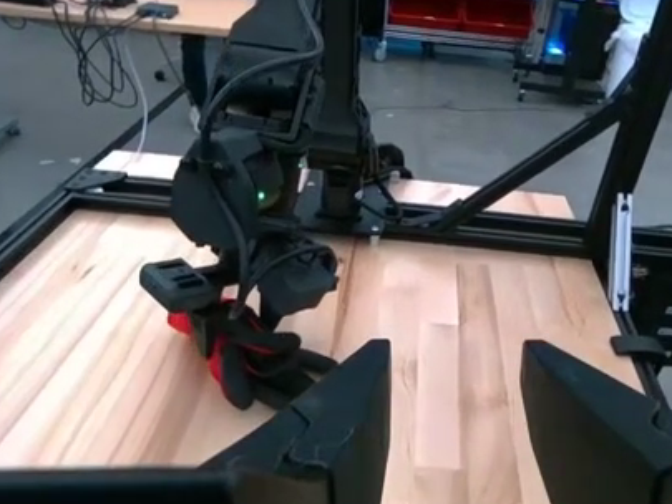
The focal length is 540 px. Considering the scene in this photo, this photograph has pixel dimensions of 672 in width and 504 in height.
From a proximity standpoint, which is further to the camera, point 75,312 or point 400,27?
point 400,27

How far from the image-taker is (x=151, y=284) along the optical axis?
0.451 metres

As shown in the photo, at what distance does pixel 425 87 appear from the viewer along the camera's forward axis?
156.41 inches

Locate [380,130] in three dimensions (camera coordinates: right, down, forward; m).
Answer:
(0.281, -0.735, 3.277)

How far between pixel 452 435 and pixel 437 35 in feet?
14.582

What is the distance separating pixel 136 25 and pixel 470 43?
316.9 centimetres

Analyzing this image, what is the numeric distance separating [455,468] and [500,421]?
2.81 inches

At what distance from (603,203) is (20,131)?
3170 millimetres

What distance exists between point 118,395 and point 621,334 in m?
0.546

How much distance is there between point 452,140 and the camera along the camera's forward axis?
3214mm

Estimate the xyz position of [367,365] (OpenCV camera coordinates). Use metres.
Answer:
(0.006, 0.020, 0.092)

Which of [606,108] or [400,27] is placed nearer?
[606,108]

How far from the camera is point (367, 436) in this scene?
0.079m

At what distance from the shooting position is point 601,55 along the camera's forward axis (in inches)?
145.33

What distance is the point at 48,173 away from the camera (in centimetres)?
272.5

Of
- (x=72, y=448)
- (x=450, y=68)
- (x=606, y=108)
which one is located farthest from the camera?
(x=450, y=68)

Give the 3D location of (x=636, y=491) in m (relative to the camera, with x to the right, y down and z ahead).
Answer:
(0.035, 0.028, 0.057)

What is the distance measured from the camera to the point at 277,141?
41.7 centimetres

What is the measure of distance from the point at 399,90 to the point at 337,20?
3.458m

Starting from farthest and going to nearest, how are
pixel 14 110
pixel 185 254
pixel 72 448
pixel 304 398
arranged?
pixel 14 110
pixel 185 254
pixel 72 448
pixel 304 398

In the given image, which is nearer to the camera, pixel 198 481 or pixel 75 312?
pixel 198 481

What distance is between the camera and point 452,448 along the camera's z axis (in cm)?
47.0

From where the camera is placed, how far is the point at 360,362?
0.093 meters
